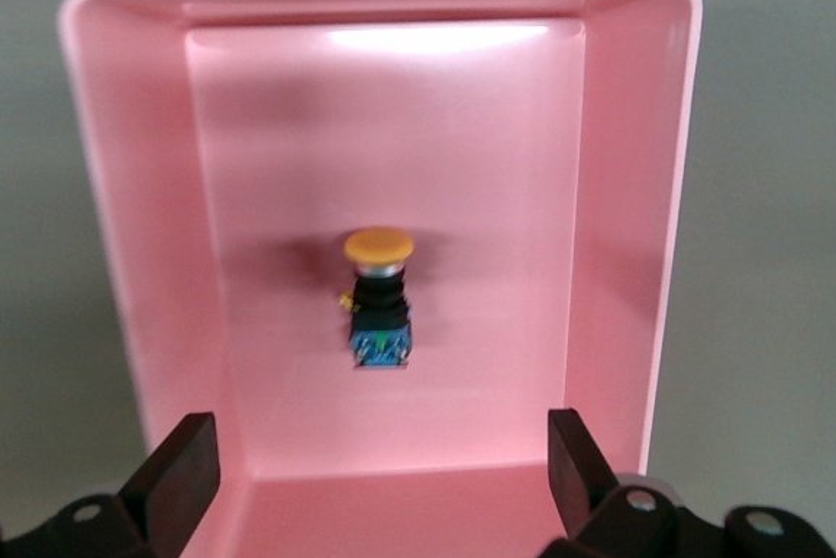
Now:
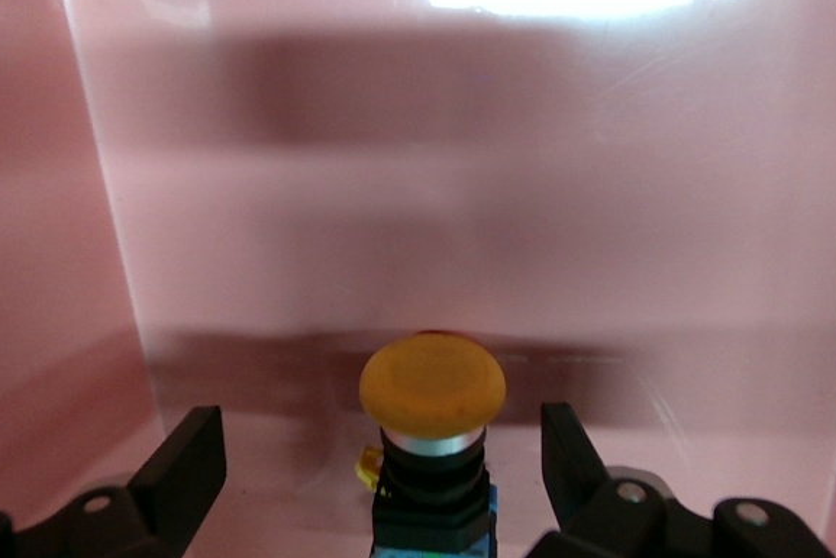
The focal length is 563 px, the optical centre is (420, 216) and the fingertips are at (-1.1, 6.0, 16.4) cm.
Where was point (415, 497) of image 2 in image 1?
[372, 304]
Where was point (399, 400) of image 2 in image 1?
[363, 255]
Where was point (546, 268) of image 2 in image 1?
[427, 195]
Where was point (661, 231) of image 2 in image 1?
[479, 174]
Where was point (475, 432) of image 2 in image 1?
[400, 265]
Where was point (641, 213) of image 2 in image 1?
[470, 166]
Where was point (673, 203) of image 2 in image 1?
[484, 161]
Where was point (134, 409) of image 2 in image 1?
[212, 285]
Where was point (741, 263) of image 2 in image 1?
[516, 189]
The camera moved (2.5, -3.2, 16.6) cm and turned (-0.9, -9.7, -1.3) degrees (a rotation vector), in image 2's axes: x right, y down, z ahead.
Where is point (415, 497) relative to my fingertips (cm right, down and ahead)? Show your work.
Same point in image 1: (372, 304)
Lens distortion: small
Without the rotation = (372, 304) rotated by (0.9, 9.7, 1.3) degrees = (466, 295)
Shift in y = 295 - 497 = -202 px
Pixels from centre = 295 - 216 = 79 px
Depth = (focal length × move down - pixels from centre × move ahead) / shift = (563 × (-3.2) - 79 × 16.6) / (-202) = (-1801.6 - 1311.4) / (-202) = -3113 / (-202) = 15.4 cm
Right of the camera = (x - centre x) × depth / focal length = (415 - 420) × 15.4 / 563 = -0.1 cm
Down from the camera = (y - centre y) × depth / focal length = (497 - 216) × 15.4 / 563 = 7.7 cm
Offset = (right, down, depth) - fingertips = (-0.1, 7.7, 15.4) - (-1.1, 6.0, 16.4) = (1.0, 1.7, -1.0) cm
If I closed now, would that point be between the fingertips? maybe
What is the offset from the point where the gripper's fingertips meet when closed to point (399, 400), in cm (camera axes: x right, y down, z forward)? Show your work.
Same point in image 1: (363, 255)
Lens distortion: small
Without the rotation = (363, 255) rotated by (0.9, 9.7, 1.3) degrees = (458, 246)
Shift in y = 246 - 400 = -154 px
Pixels from centre = 246 - 216 = 30 px
Depth = (focal length × move down - pixels from centre × move ahead) / shift = (563 × (-3.2) - 30 × 16.6) / (-154) = (-1801.6 - 498) / (-154) = -2299.6 / (-154) = 14.9 cm
Right of the camera = (x - centre x) × depth / focal length = (399 - 420) × 14.9 / 563 = -0.6 cm
Down from the camera = (y - centre y) × depth / focal length = (400 - 216) × 14.9 / 563 = 4.9 cm
Offset = (right, down, depth) - fingertips = (-0.6, 4.9, 14.9) - (-1.1, 6.0, 16.4) = (0.5, -1.1, -1.5) cm
If I closed now, would that point be between the fingertips? maybe
